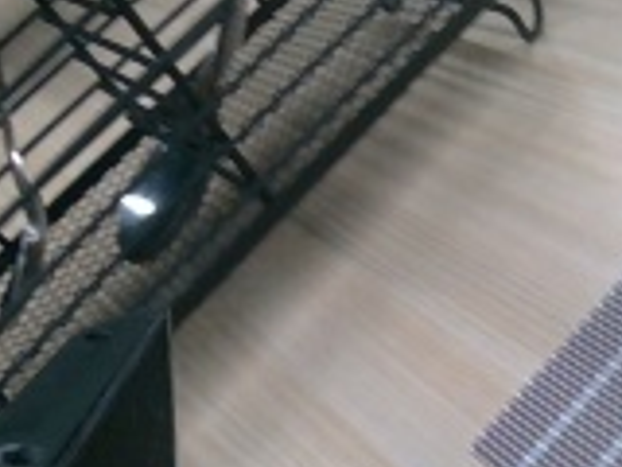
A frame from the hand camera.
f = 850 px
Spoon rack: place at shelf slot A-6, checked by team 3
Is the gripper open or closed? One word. Unclear
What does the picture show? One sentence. A blurry close-up of a black wire rack holding a shiny spoon on a pale wood-grain surface, with part of a striped woven mat and a dark gripper part at the edges.
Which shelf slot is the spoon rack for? Slot A-6
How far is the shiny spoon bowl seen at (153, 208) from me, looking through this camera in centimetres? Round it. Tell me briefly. The range from the camera to the shiny spoon bowl seen at (153, 208) is 23 cm.
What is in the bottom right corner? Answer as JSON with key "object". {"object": "striped woven mat"}
